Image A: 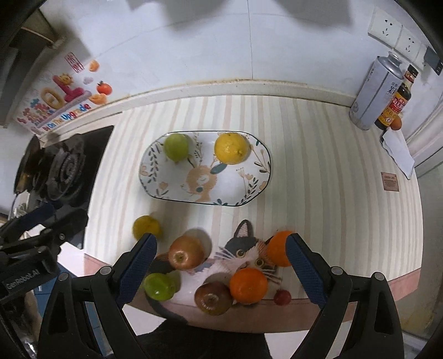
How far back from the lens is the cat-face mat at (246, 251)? 11.7 in
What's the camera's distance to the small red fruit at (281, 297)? 9.4 in
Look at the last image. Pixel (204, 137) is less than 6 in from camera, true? No
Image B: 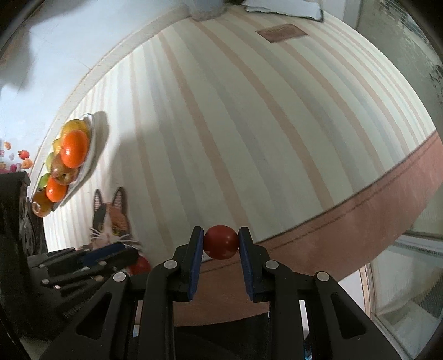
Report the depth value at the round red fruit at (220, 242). 4.2 in
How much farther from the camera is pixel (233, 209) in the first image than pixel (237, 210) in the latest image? 6.4 in
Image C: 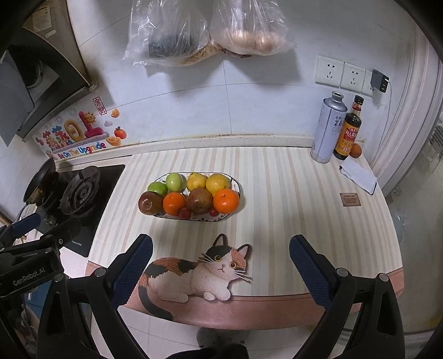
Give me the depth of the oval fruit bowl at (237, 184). 18.4 in
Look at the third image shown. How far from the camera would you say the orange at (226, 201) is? 15.4 in
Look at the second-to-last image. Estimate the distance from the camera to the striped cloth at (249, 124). 6.7 in
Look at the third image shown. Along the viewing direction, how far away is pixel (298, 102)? 17.5 in
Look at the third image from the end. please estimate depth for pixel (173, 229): 13.0 in
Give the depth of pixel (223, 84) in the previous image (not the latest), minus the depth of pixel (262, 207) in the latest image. -10.3 in
